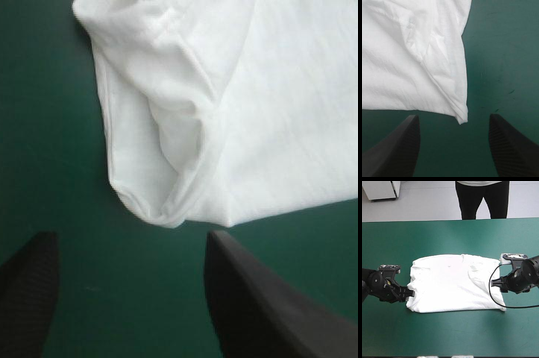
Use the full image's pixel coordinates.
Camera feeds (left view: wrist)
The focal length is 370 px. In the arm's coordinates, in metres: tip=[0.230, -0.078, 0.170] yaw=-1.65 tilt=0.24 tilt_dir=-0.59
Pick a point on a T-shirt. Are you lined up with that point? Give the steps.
T-shirt: pixel (268, 111)
Where the gripper would land: (114, 194)
Offset right in the image ≈ 0.092 m
Offset up in the image ≈ 0.042 m
Image right, in the arm's axes = (cos(yaw), sin(yaw)) = (cos(-1.65), sin(-1.65)) = (-0.079, -0.997)
Image up, in the arm's axes = (-sin(yaw), cos(yaw)) = (0.997, -0.079)
Move = offset right × image right + offset up × image up = 0.092 × (-0.079, -0.997) + 0.042 × (0.997, -0.079) = (0.035, -0.095) m
New position = tip + move = (0.230, -0.078) + (0.035, -0.095) = (0.265, -0.173) m
Distance to move = √(0.035² + (-0.095)²) = 0.101 m
Lined up (within 0.02 m)? 0.101 ≥ 0.02, so no
